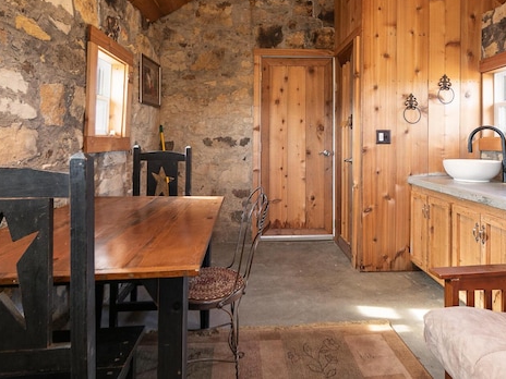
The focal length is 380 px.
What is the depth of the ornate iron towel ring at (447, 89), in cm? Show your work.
Edge pixels: (445, 74), (445, 105)
Real size ≈ 25.9 cm
Size in the image = 105 - 74 = 31 px
Distance from the camera = focal length · real size / size in the image = 380 · 25.9 / 31 = 317.5 cm
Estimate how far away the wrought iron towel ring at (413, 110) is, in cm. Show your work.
Edge pixels: (411, 93), (411, 124)
Real size ≈ 26.4 cm
Size in the image = 124 - 93 = 31 px
Distance from the camera = focal length · real size / size in the image = 380 · 26.4 / 31 = 323.6 cm
